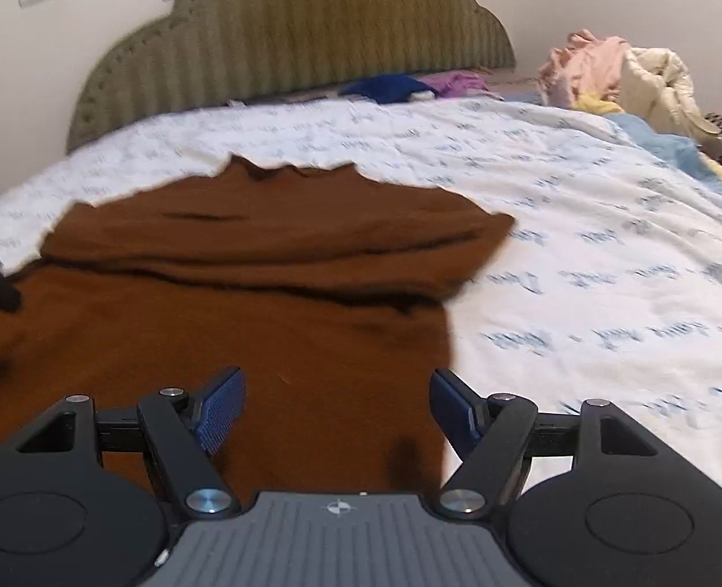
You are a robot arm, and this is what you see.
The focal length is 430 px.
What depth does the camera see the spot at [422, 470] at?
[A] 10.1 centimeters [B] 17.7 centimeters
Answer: B
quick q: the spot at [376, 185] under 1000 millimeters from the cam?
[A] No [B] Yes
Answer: B
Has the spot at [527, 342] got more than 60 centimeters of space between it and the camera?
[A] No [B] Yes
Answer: A
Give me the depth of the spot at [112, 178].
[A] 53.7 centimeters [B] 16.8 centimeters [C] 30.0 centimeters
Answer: A
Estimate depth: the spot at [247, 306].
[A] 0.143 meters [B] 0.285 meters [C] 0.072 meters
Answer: B
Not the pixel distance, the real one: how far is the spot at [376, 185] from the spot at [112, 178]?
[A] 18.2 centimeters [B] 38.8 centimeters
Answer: B
